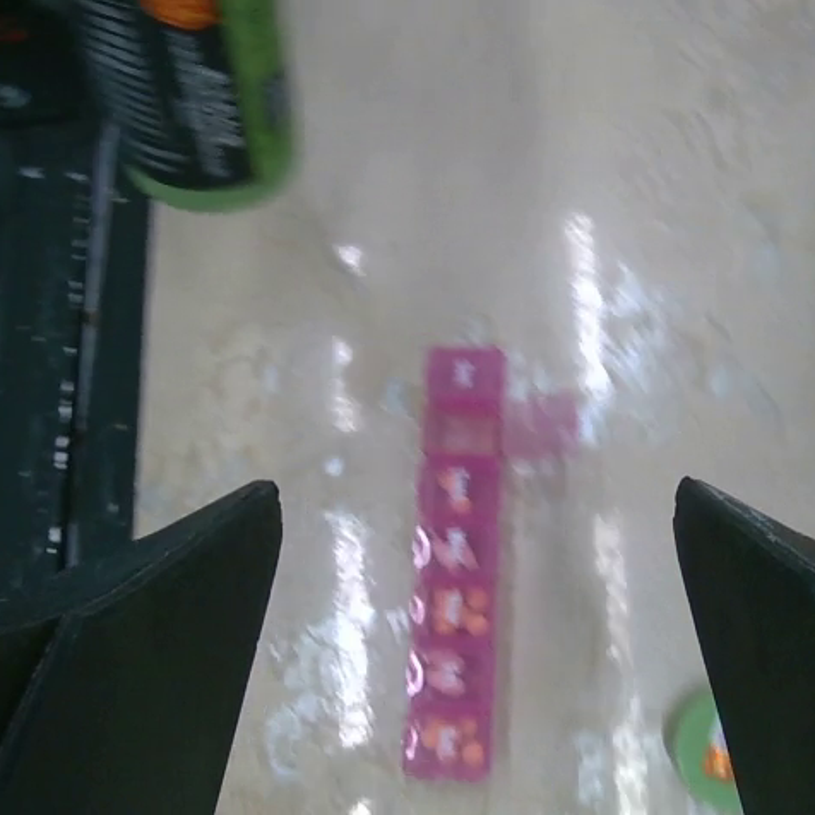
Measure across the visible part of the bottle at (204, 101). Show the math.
Actual span ≈ 4.4 cm
Opposite edges: (103, 101), (286, 101)
Apparent span = 286 − 103 = 183 px
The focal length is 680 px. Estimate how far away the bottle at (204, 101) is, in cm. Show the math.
Distance = focal length × actual span / apparent span = 680 × 4.4 / 183 = 16.3 cm
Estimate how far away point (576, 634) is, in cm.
32.4
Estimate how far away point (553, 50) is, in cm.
40.2
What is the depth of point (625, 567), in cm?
32.9
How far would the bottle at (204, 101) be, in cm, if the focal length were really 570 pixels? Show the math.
Distance = focal length × actual span / apparent span = 570 × 4.4 / 183 = 13.7 cm
